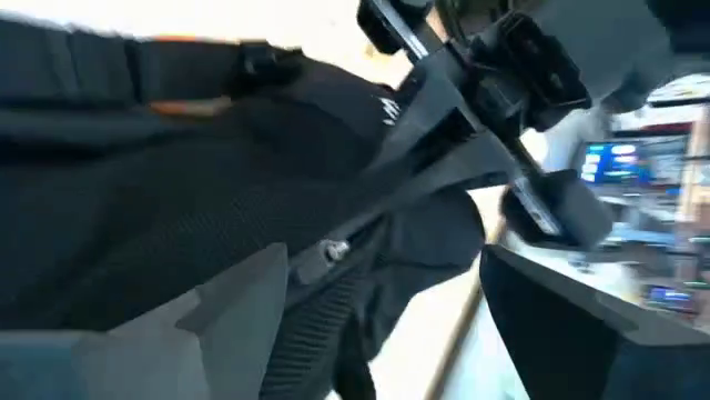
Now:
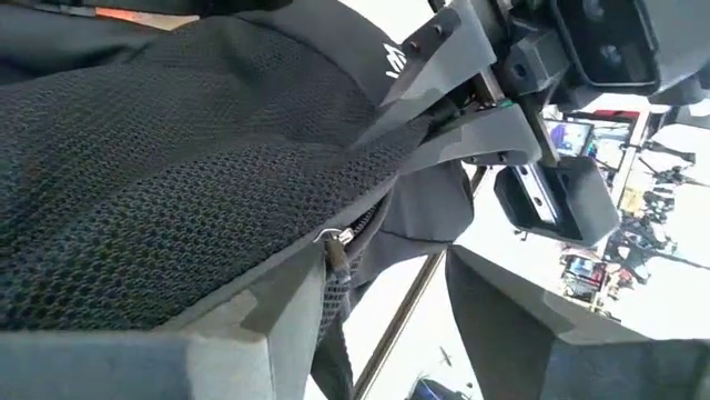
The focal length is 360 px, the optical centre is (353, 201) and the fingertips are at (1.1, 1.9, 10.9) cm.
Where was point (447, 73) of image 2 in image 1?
[427, 115]
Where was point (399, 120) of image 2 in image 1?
[393, 157]
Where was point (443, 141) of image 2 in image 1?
[434, 171]
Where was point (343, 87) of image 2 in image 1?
[346, 137]
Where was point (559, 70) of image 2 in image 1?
[521, 98]
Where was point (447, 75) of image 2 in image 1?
[428, 116]
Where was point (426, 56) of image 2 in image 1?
[408, 104]
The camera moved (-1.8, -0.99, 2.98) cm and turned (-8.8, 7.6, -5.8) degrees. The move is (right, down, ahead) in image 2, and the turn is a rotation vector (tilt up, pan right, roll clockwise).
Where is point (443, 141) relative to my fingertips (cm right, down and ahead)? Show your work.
Match in image 1: (434, 171)
Lens distortion: small
Without the rotation = (434, 171) rotated by (8.8, -7.6, 5.8) degrees = (392, 121)
Parallax in x = 392 - 443 = -51 px
Pixels from centre = 392 - 353 = 39 px
Depth = (focal length * move right - pixels from centre * move ahead) / parallax = (360 * (-1.8) - 39 * 2.98) / (-51) = (-648 - 116.22) / (-51) = -764.22 / (-51) = 15.0 cm
Right of the camera = (x - centre x) * depth / focal length = (443 - 353) * 15.0 / 360 = 3.8 cm
Down from the camera = (y - centre y) * depth / focal length = (141 - 201) * 15.0 / 360 = -2.5 cm
From the fingertips = (right, down, depth) - fingertips = (3.8, -2.5, 15.0) - (1.1, 1.9, 10.9) = (2.7, -4.4, 4.1) cm
If I closed now, would that point be between the fingertips? no
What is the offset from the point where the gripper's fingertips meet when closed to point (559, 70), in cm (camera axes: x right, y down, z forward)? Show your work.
Match in image 1: (521, 98)
Lens distortion: small
Without the rotation = (521, 98) rotated by (8.8, -7.6, 5.8) degrees = (485, 58)
Parallax in x = 485 - 559 = -74 px
Pixels from centre = 485 - 353 = 132 px
Depth = (focal length * move right - pixels from centre * move ahead) / parallax = (360 * (-1.8) - 132 * 2.98) / (-74) = (-648 - 393.36) / (-74) = -1041.36 / (-74) = 14.1 cm
Right of the camera = (x - centre x) * depth / focal length = (559 - 353) * 14.1 / 360 = 8.1 cm
Down from the camera = (y - centre y) * depth / focal length = (70 - 201) * 14.1 / 360 = -5.1 cm
From the fingertips = (right, down, depth) - fingertips = (8.1, -5.1, 14.1) - (1.1, 1.9, 10.9) = (7.0, -7.0, 3.2) cm
If I closed now, would that point be between the fingertips? no
